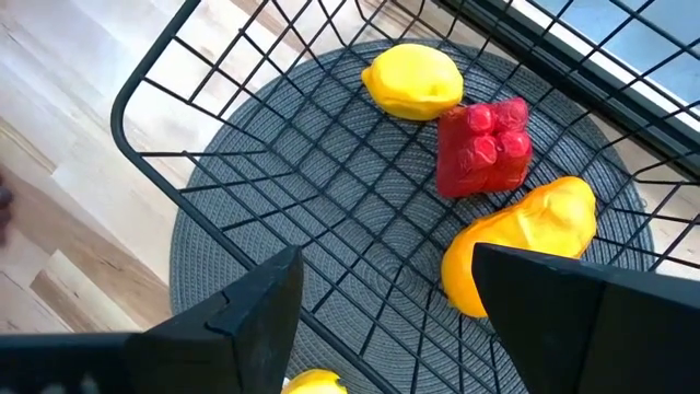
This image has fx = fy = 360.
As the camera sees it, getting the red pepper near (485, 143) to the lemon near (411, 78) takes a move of 37 mm to the left, 48 mm up and 32 mm forward.
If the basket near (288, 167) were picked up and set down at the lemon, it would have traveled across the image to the right.
